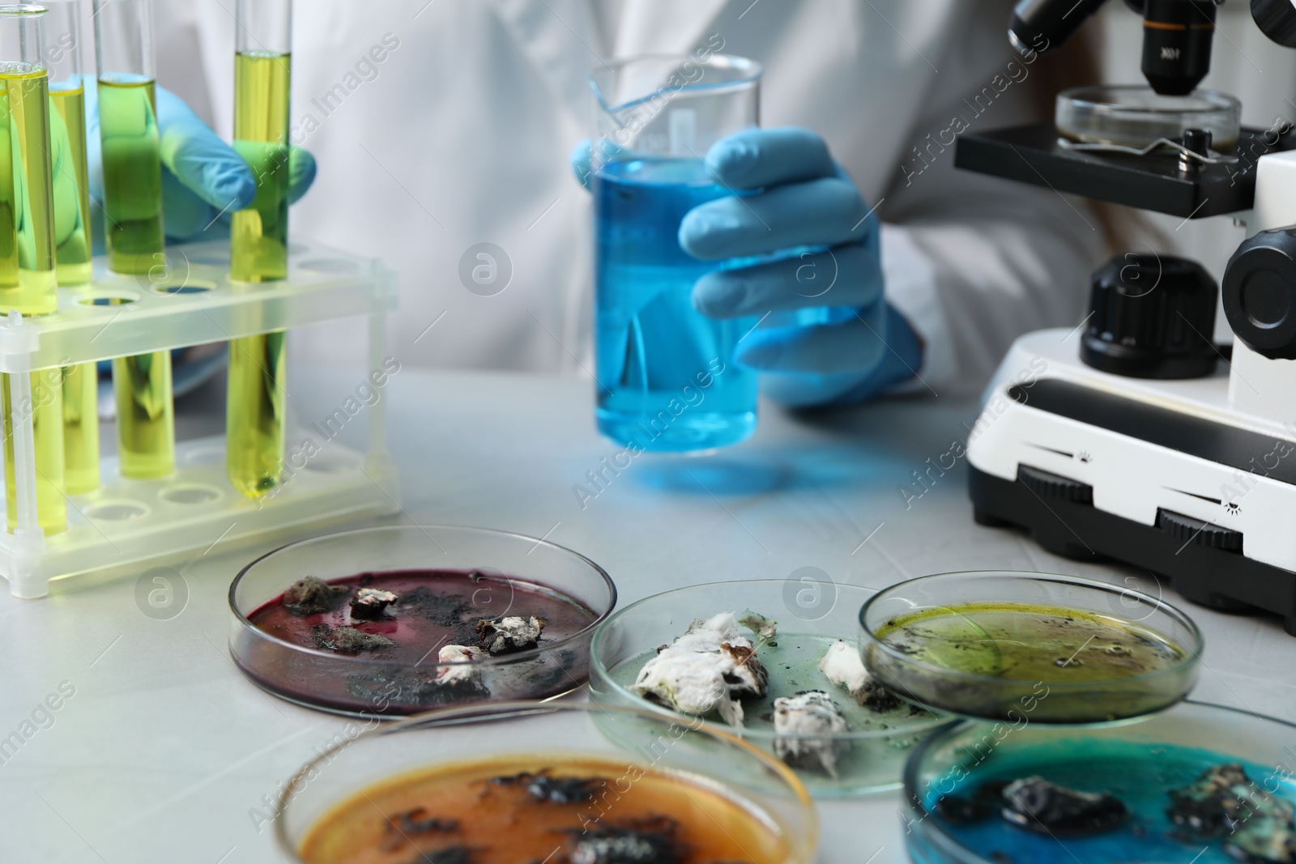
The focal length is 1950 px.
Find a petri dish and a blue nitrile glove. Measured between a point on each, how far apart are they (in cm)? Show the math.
Petri dish: pixel (416, 619), depth ≈ 51.1 cm
Blue nitrile glove: pixel (796, 268), depth ≈ 64.4 cm
Difference in the image plane ≈ 15.1 cm
Depth difference = 64.4 - 51.1 = 13.3 cm
Total distance = √(difference in the image plane² + depth difference²) = √(15.1² + 13.3²) = 20.1 cm
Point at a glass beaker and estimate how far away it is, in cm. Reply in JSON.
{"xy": [647, 255], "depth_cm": 60.3}
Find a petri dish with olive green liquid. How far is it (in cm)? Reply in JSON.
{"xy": [1030, 647], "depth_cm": 47.4}
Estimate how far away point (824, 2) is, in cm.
78.2
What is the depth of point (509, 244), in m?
0.816
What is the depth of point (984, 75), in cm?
82.7
